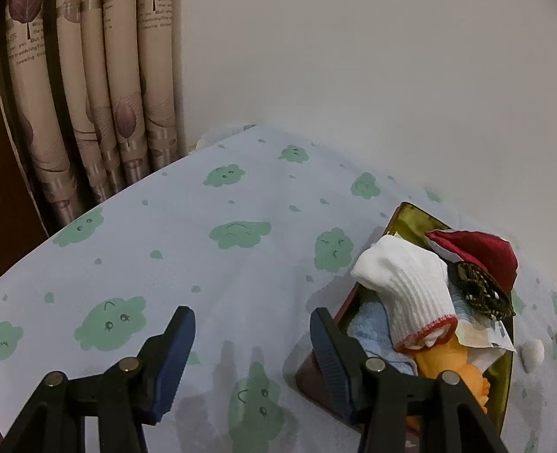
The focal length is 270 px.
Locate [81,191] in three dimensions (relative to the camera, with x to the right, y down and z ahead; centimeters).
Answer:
(-45.6, -8.9, 50.3)

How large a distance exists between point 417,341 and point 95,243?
0.950 ft

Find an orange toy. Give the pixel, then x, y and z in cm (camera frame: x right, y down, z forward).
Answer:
(448,362), at (13.3, 9.9, 15.5)

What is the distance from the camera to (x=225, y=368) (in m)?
0.17

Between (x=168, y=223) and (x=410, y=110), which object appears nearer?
(x=168, y=223)

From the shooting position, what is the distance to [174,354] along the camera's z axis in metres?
0.08

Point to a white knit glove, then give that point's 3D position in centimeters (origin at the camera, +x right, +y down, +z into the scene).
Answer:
(408,288), at (8.6, 3.9, 15.7)

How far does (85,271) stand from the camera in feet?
0.65

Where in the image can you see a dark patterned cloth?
[479,292]

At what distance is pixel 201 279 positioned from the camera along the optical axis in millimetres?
223

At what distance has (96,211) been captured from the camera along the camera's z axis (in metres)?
0.26

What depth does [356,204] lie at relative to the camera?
36.1 centimetres

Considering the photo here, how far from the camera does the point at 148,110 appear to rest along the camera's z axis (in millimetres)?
555

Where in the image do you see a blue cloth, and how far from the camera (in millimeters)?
[369,323], 179 millimeters

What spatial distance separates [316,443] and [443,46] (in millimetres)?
518

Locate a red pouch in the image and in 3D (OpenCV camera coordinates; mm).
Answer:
[479,248], at (208, 19, 219)

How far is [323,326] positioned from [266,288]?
133 millimetres

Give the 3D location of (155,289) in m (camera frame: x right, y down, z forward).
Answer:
(-0.103, 0.053, 0.205)

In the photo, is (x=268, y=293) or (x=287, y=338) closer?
(x=287, y=338)

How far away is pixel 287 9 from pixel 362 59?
165 millimetres

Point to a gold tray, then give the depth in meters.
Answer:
[408,218], 0.301 meters

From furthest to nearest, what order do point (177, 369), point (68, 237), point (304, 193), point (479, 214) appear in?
point (479, 214) → point (304, 193) → point (68, 237) → point (177, 369)

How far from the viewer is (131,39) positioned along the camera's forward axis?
1.341ft
